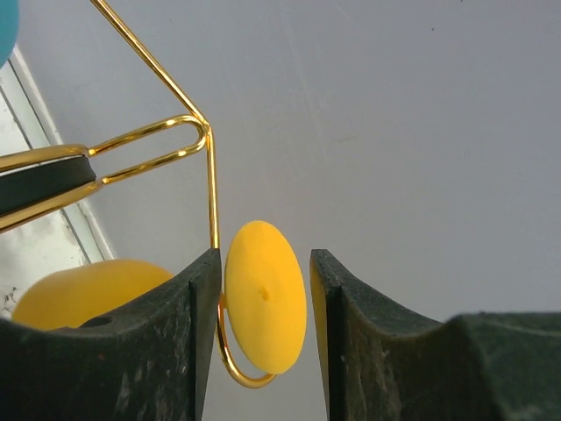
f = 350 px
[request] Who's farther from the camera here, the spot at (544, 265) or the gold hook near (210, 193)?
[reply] The spot at (544, 265)
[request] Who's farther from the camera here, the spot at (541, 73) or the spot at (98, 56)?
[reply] The spot at (98, 56)
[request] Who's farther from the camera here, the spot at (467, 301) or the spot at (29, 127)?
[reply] The spot at (29, 127)
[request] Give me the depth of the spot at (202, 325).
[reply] Approximately 10.8 cm
